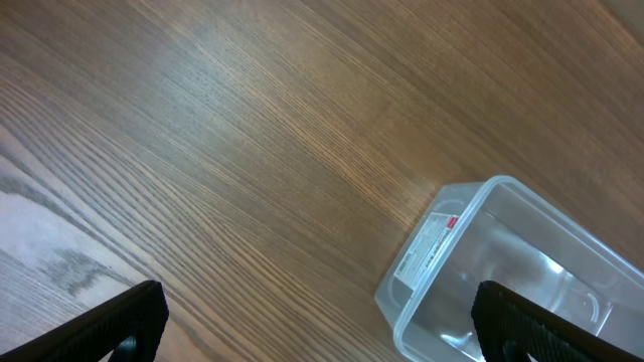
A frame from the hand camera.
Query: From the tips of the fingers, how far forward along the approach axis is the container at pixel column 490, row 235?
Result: 10.1in.
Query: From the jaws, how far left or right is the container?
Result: Right by 8.0in.
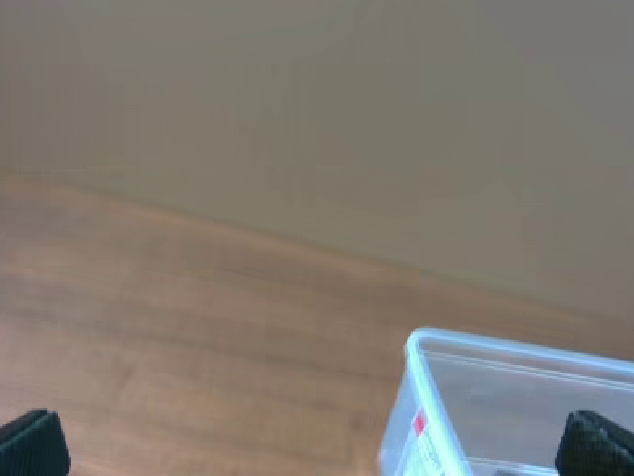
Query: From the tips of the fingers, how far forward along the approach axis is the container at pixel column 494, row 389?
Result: 8.1in.
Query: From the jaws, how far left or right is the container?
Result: Right by 4.7in.
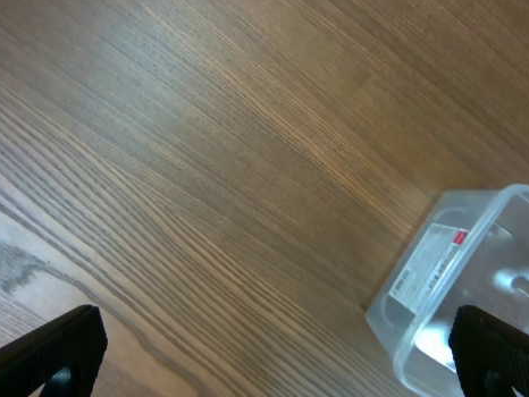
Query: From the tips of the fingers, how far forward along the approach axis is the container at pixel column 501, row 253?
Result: 10.0in.
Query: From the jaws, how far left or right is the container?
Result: Right by 9.2in.
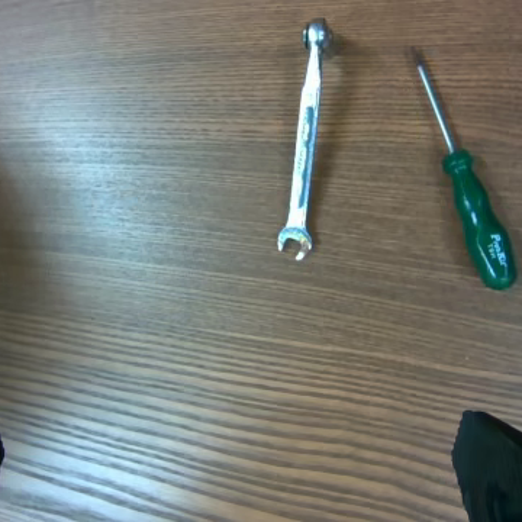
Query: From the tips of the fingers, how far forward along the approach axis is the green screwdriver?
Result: 5.6in.
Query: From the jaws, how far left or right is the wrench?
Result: Right by 1.9in.
